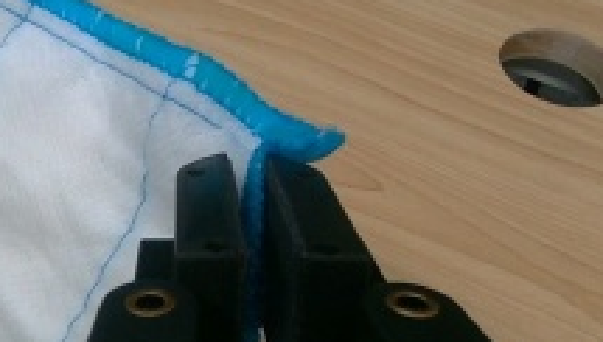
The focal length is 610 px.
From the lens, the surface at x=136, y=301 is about 6.8 cm away.
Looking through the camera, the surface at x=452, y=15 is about 30.9 cm away.
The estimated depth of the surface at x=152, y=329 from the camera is 6.3 cm.
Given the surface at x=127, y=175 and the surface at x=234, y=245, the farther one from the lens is the surface at x=127, y=175.
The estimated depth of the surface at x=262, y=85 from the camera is 26.6 cm.
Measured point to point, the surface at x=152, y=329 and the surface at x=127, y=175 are 4.1 cm apart.
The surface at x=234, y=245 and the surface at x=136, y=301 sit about 1.4 cm from each other.
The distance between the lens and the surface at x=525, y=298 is 21.7 cm.
